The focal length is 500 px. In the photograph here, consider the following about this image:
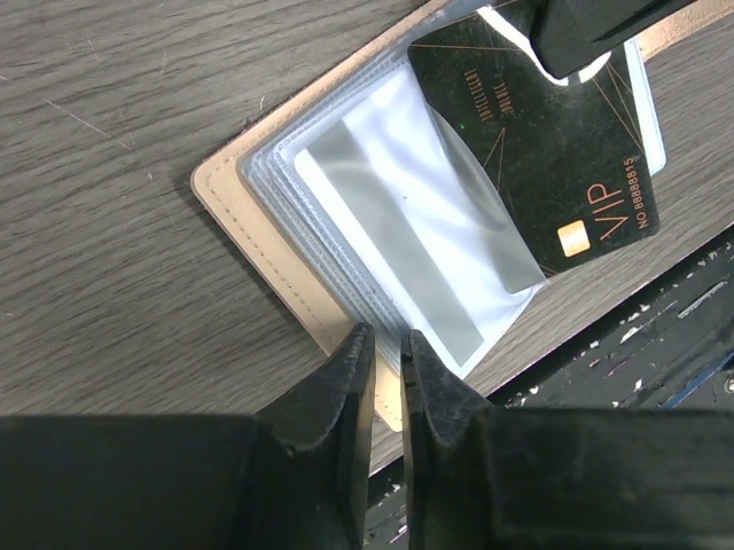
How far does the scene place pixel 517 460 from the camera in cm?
3.2

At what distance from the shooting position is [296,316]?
0.144 meters

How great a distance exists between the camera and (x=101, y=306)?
12.6 cm

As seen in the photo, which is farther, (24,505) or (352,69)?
(352,69)

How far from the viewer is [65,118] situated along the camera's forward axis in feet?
0.379

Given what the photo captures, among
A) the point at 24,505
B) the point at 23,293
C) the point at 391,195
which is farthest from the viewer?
the point at 391,195

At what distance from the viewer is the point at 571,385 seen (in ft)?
0.677

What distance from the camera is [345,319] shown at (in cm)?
14.7

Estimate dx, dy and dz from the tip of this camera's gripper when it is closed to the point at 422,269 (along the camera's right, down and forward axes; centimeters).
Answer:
(1.1, -2.0, 0.1)

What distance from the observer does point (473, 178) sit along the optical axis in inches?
5.83

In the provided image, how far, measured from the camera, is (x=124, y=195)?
12.3 centimetres

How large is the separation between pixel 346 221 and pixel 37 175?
0.073 meters

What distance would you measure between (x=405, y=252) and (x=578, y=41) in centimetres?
7.2

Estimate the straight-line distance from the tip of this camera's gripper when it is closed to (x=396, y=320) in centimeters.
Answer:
0.6

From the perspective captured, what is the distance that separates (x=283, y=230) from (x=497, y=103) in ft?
0.228

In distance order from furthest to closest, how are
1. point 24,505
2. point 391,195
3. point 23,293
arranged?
point 391,195, point 23,293, point 24,505

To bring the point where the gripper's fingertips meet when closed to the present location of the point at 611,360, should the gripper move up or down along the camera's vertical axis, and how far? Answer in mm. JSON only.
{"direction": "down", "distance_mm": 19}

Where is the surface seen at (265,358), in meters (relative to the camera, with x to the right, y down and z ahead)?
(-0.029, 0.024, 0.147)

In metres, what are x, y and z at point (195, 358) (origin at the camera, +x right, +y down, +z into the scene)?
(-0.047, 0.023, 0.138)

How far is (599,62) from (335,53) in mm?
72

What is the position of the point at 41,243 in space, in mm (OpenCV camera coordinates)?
(-75, -7, 118)

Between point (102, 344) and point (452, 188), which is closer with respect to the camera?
point (102, 344)

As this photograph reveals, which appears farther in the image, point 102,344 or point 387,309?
point 387,309

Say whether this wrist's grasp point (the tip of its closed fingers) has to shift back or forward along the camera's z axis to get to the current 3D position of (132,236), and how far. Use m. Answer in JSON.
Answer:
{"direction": "back", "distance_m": 0.023}

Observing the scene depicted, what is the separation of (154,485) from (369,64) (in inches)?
5.10

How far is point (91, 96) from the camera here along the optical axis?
0.383 feet

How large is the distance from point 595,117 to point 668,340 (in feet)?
0.477
